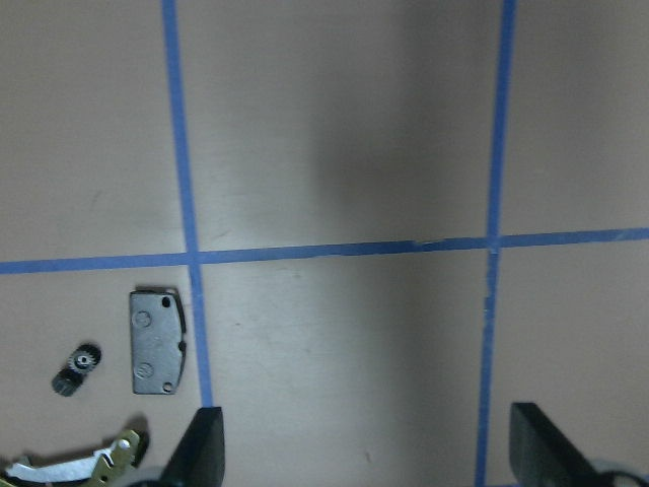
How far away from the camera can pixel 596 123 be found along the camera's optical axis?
36.1 cm

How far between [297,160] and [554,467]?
0.933 feet

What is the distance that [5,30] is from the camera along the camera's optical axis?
334 mm

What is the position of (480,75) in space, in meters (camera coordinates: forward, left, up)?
(0.350, -0.114, 0.127)

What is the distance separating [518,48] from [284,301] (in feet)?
0.867

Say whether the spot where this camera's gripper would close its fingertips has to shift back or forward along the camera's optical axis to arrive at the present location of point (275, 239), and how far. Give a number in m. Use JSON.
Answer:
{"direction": "forward", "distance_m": 0.216}

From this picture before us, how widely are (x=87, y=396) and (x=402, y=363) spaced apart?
0.892 ft

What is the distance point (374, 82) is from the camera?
1.148 feet

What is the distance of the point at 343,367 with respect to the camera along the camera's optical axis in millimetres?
404

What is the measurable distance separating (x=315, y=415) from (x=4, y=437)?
0.902 ft

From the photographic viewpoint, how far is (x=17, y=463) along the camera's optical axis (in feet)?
1.347

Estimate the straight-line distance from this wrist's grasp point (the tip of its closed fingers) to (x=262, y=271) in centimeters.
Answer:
23.4

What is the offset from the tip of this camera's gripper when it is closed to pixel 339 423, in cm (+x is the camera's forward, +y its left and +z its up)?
(25.7, 0.2, -10.1)

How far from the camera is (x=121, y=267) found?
378mm

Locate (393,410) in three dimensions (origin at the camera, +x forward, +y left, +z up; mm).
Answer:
(415, -59, -146)

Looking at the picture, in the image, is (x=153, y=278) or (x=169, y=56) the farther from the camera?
(x=153, y=278)

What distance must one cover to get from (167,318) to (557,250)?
321 millimetres

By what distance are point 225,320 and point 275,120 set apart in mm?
167

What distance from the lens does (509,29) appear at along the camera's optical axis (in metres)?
0.343

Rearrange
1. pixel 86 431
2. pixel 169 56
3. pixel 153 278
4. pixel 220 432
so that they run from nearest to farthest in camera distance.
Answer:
pixel 220 432
pixel 169 56
pixel 153 278
pixel 86 431

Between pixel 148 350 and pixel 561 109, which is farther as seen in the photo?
pixel 148 350

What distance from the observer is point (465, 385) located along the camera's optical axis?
1.351 feet

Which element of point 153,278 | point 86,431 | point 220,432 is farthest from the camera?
point 86,431

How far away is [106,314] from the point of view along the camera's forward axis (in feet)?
1.269

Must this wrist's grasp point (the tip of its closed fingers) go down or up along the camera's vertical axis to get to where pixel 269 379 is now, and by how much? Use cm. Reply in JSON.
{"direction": "down", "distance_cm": 5.8}

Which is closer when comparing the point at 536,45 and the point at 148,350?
the point at 536,45

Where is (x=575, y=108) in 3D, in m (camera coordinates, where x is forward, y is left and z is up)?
(0.358, -0.189, 0.105)
